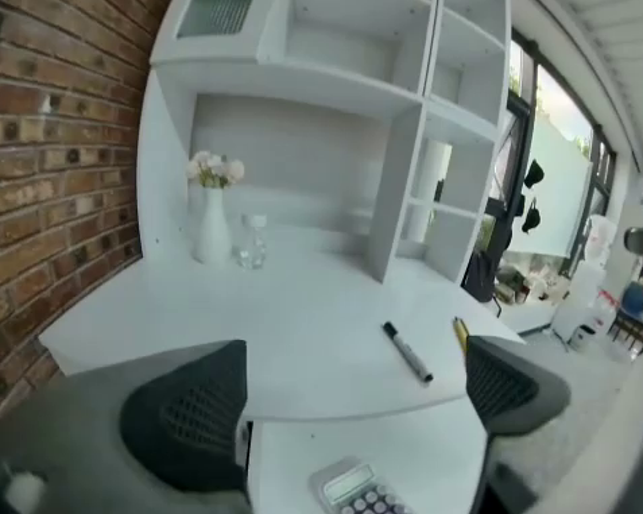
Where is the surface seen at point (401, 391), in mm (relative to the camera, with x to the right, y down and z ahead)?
(111, 206, 260)

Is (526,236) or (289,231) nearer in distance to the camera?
(289,231)

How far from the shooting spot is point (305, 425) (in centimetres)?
22.7

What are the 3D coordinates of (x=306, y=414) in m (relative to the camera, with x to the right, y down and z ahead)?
(-0.026, 0.201, 0.229)

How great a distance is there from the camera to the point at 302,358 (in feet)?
1.036

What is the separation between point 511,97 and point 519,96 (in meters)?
0.114

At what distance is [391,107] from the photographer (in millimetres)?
466

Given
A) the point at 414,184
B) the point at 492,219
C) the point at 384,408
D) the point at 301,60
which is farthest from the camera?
the point at 492,219

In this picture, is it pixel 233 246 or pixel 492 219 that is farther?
pixel 492 219

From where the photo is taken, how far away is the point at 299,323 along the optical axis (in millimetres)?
395

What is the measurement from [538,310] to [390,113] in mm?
2140

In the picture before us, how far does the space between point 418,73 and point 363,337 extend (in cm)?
64.2

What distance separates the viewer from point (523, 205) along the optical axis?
1096 mm

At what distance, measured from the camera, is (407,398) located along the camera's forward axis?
0.248 meters

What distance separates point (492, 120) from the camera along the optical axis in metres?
0.404

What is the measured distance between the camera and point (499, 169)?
1130 millimetres

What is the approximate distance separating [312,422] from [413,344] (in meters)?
0.234

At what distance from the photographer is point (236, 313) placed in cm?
39.6

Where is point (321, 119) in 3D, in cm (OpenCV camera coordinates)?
(-1.6, -50.3, 65.8)

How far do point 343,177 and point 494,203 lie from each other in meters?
1.197

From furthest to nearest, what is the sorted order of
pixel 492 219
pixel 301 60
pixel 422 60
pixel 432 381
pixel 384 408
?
pixel 492 219 → pixel 301 60 → pixel 422 60 → pixel 432 381 → pixel 384 408

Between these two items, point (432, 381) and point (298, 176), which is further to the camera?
point (298, 176)

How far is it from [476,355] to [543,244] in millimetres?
2644
